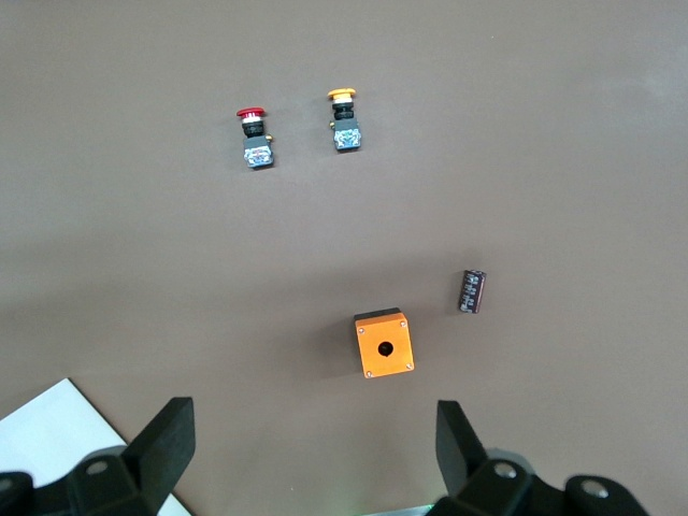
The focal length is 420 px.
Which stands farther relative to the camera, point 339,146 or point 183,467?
point 339,146

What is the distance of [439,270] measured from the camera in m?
0.640

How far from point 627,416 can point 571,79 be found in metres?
0.555

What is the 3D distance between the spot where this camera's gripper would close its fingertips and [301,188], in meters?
0.481

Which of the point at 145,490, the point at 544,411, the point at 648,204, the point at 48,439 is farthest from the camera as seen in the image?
the point at 544,411

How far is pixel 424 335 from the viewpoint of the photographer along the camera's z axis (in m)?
0.655

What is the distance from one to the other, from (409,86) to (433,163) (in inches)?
4.56

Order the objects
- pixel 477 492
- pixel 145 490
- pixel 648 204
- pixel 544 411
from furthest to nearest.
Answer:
pixel 544 411
pixel 648 204
pixel 145 490
pixel 477 492

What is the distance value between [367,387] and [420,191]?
0.318m

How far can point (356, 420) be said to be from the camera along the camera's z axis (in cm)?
67.3

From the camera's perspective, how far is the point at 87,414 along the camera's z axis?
2.051 ft

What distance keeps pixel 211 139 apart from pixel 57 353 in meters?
0.406

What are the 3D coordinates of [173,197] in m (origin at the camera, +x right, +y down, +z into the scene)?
(-0.253, -0.091, 0.606)

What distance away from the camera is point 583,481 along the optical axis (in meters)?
0.100

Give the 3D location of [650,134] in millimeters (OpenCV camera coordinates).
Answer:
(459, -188, 621)

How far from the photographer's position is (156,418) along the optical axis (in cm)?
13.1

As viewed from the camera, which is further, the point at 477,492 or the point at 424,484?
the point at 424,484

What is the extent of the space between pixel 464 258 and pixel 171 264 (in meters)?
0.444

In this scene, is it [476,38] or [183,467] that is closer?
[183,467]

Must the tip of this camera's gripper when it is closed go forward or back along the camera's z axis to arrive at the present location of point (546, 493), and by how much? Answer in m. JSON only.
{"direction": "back", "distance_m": 0.061}

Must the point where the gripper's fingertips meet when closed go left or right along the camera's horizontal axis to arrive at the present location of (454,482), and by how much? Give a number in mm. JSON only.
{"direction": "right", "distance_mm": 44}

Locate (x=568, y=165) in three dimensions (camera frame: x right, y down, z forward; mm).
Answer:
(334, -143, 623)

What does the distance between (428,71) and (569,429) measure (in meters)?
0.619

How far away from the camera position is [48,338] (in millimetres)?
630

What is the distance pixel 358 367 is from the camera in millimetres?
659

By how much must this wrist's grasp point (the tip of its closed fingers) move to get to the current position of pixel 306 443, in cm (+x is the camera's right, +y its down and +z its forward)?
(-5.4, 24.0, 51.1)

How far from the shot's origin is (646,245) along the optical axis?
0.648 meters
